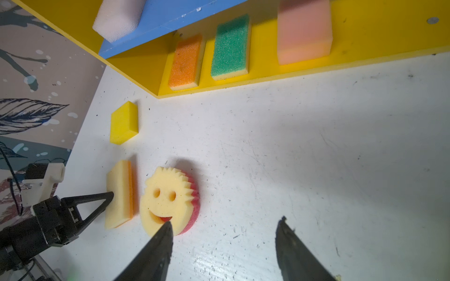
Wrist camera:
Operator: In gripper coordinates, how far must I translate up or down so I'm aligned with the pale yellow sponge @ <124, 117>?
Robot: down: 0.047 meters
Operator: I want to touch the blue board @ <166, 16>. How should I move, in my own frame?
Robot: left: 0.072 meters, up: 0.128 meters, forward: 0.188 meters
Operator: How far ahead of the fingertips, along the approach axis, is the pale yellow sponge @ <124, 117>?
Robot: 0.316 meters
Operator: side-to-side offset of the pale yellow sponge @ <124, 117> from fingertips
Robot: left: 0.247 meters
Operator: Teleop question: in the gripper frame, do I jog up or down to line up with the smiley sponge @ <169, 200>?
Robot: down
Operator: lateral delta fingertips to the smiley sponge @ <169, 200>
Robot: left: 0.084 meters
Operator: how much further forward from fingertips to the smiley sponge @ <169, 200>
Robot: 0.120 meters
